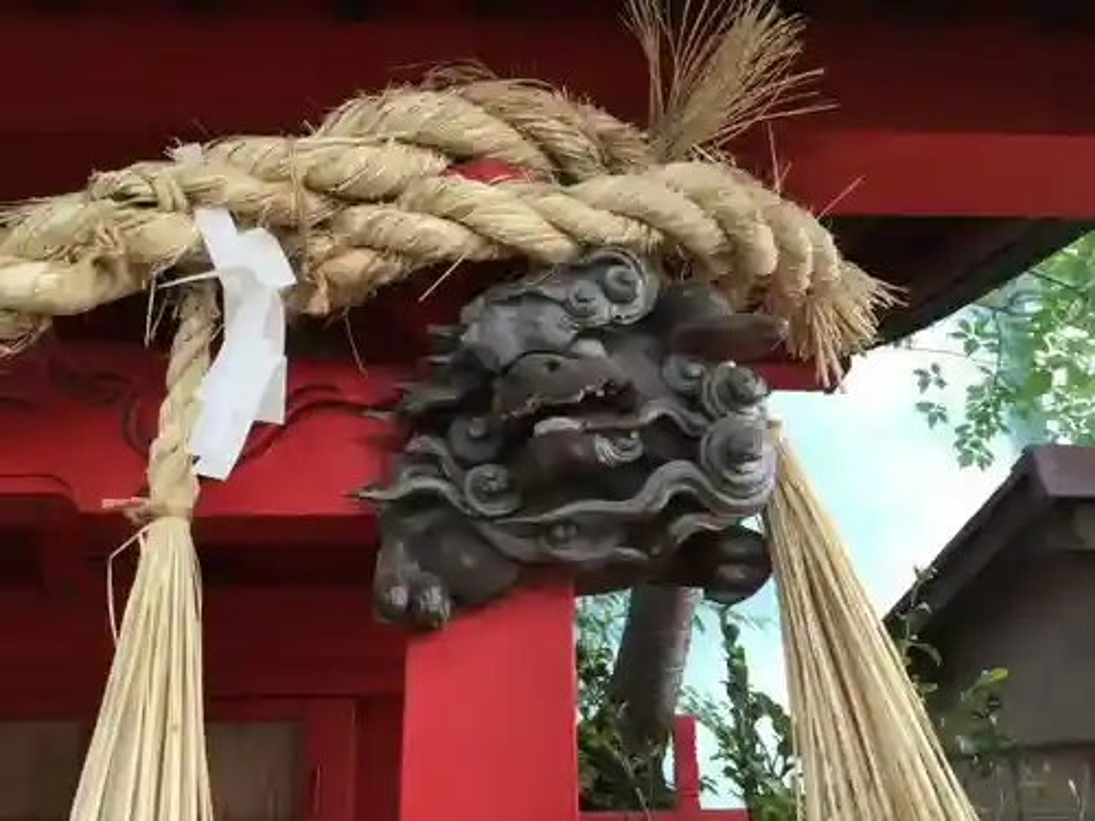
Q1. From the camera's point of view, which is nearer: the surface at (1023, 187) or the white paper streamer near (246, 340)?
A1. the white paper streamer near (246, 340)

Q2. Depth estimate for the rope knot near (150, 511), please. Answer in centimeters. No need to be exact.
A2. roughly 199 centimeters

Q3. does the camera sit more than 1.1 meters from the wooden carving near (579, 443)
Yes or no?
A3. yes

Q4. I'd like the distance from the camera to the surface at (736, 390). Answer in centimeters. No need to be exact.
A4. roughly 207 centimeters

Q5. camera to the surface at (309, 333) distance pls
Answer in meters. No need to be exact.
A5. roughly 2.21 meters

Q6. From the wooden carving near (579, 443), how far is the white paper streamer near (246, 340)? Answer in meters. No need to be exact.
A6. roughly 0.29 meters

